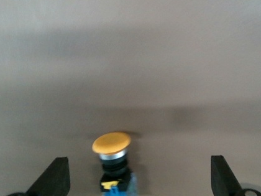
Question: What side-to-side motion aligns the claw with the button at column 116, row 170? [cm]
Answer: For the fingers to line up with the button at column 116, row 170, the hand should shift 3.1 centimeters to the left.

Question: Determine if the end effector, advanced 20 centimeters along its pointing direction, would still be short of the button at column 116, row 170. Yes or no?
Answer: no

